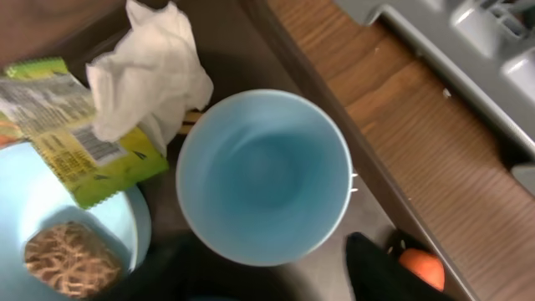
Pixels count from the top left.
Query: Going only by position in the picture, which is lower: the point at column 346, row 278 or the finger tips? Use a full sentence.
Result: The point at column 346, row 278 is lower in the picture.
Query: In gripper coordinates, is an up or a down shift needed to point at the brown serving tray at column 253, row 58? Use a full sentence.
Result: In the gripper frame, the vertical direction toward the brown serving tray at column 253, row 58 is up.
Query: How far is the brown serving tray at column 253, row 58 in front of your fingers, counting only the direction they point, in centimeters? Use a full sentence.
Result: Measured along the approach axis, the fingertips are short of the brown serving tray at column 253, row 58 by 14.9 centimeters.
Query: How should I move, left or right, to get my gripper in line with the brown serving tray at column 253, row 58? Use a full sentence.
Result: Measured against the claw, the brown serving tray at column 253, row 58 lies left.
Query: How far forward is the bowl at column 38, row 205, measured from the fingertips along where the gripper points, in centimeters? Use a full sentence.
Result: Moving straight along its axis, the tool tip reaches the level of the bowl at column 38, row 205 after 8.3 centimeters.
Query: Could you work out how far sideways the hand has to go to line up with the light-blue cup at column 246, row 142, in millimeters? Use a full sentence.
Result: The TCP must translate sideways to align with the light-blue cup at column 246, row 142, by 13 millimeters to the left.
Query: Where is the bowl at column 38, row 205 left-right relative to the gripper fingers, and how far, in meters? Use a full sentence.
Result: Lining my fingers up with the bowl at column 38, row 205 takes a sideways move of 0.164 meters to the left.
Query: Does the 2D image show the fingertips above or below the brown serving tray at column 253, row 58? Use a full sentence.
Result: The fingertips appear below the brown serving tray at column 253, row 58 in the 2D image.
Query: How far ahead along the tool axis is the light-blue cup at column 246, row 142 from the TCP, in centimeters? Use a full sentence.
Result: Projected onto the approach axis, the distance from the fingertips to the light-blue cup at column 246, row 142 comes to 7.1 centimeters.
